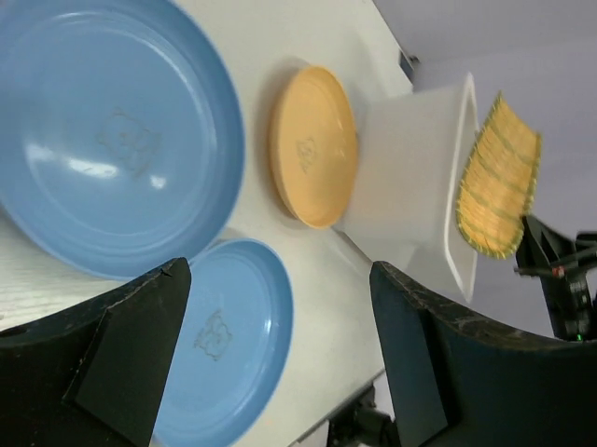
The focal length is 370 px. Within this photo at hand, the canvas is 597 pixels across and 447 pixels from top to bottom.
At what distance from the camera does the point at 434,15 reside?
0.716 metres

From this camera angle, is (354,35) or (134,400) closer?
(134,400)

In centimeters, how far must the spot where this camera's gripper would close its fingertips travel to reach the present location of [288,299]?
27.8

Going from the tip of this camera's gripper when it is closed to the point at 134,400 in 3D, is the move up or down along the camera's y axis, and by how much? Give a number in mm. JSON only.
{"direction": "down", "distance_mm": 32}

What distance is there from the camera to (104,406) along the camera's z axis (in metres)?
0.085

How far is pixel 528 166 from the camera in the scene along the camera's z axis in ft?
1.733

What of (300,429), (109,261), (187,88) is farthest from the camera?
(300,429)

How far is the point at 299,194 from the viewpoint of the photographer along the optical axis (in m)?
0.457

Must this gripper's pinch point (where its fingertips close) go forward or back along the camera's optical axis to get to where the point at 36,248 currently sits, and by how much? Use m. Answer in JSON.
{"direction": "forward", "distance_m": 0.072}

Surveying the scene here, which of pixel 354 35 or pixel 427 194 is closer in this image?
pixel 427 194

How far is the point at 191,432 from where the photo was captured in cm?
32.0

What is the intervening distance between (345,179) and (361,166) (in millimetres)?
35

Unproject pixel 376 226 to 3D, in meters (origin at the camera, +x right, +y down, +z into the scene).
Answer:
(0.117, 0.000, 0.507)

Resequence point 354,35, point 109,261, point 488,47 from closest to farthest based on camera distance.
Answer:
point 109,261 < point 354,35 < point 488,47

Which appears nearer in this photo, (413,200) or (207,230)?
(207,230)

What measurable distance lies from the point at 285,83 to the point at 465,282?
1.670ft

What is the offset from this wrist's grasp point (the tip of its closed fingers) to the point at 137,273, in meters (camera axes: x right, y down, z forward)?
(-0.105, 0.016, 0.111)

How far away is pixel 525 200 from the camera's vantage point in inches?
20.83

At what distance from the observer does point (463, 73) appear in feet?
2.826

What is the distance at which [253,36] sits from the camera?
0.373 metres

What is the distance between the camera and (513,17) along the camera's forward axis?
0.700 m

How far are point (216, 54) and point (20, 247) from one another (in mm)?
199

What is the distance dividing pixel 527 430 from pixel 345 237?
54.6 centimetres

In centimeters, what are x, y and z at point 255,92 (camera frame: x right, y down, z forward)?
(-3.8, -14.1, 38.2)

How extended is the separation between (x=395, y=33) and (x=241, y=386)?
30.23 inches

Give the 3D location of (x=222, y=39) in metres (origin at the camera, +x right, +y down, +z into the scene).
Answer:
(-0.064, -0.174, 0.337)

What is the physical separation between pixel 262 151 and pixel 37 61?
0.726 feet
